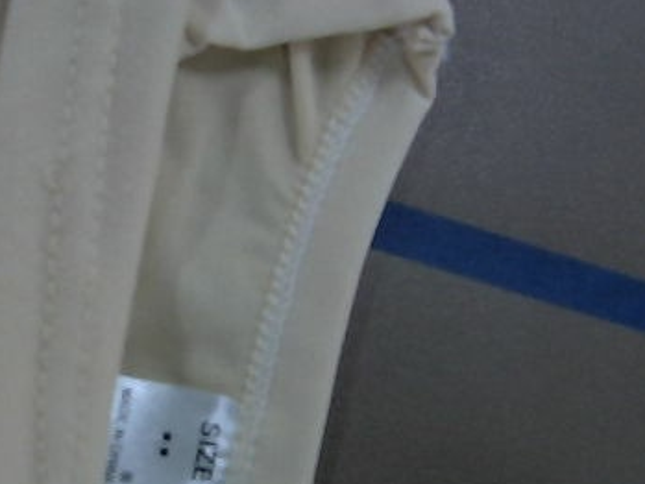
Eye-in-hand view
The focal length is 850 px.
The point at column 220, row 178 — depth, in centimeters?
~15.4cm
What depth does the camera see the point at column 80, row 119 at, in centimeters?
~14.4cm
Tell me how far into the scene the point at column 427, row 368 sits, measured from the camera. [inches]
~6.3in
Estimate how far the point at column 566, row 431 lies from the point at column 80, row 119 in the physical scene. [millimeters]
~105mm
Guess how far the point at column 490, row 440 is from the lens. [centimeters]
~15.9cm
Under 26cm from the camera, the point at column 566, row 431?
yep
